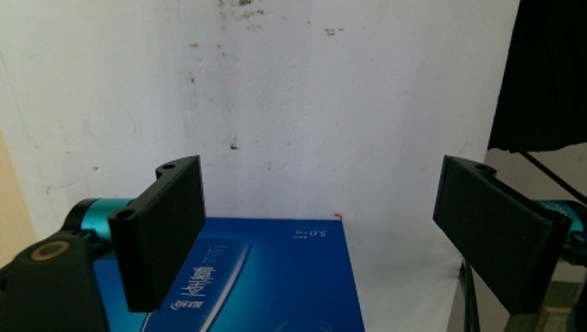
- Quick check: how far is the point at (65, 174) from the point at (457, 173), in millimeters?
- Approximately 383 millimeters.
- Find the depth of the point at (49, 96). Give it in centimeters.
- Approximately 30.0 centimeters.
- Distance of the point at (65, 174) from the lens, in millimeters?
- Approximately 328 millimeters.
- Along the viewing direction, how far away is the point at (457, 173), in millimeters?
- Approximately 94 millimeters.
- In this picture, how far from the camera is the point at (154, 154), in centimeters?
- Approximately 31.6 centimeters.
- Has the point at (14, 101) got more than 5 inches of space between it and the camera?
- Yes.
